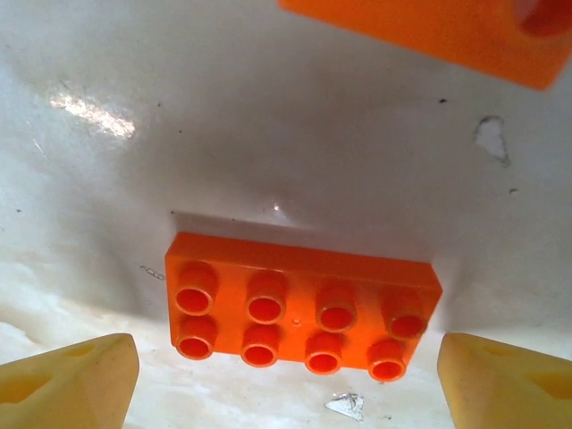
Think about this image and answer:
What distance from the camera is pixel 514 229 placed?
8.1cm

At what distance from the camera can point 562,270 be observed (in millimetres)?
86

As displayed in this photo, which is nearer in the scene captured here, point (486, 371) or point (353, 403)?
point (486, 371)

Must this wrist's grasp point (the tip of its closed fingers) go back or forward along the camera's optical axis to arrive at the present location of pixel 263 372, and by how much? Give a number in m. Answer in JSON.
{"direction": "forward", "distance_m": 0.020}

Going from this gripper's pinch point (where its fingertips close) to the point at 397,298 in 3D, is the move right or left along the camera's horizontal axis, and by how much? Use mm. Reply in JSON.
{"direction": "right", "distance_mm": 25}

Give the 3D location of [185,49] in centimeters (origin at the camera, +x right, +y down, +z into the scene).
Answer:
(-1.9, -3.1, 6.4)

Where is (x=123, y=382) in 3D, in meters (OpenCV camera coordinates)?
(-0.041, 0.041, 0.087)

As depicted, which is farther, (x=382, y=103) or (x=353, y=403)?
(x=353, y=403)

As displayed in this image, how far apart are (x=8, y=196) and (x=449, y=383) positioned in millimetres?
118

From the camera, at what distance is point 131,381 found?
9.1cm

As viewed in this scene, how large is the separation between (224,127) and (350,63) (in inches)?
1.07

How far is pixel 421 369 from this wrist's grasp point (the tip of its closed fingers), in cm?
4.6

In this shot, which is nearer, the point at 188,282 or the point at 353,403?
the point at 188,282

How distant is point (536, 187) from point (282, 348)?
0.232 feet

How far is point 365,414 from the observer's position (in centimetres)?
12.3

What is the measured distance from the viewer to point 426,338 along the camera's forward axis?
0.10 m

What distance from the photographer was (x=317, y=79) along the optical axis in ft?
0.22

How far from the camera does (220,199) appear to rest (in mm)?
80

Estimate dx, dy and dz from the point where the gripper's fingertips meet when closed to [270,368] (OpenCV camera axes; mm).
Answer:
(-6, 13, 19)

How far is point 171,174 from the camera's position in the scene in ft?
0.26

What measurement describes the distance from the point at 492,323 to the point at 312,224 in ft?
0.20

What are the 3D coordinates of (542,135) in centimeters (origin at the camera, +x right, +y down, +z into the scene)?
(5.1, -1.7, 6.9)

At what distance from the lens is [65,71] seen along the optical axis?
0.220 ft

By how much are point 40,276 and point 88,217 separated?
0.091 feet

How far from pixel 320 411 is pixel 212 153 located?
3.91 inches
